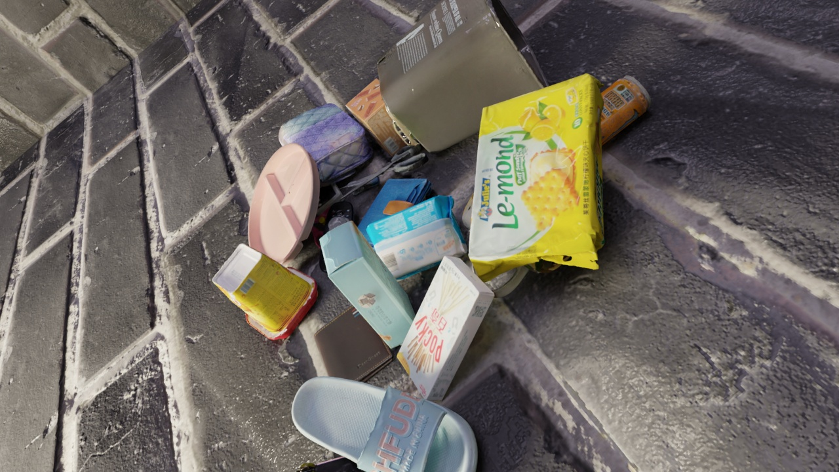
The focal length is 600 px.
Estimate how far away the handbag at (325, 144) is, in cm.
114.3
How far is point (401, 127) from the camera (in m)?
1.003
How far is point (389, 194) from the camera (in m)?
0.941
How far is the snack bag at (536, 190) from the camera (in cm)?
71.7
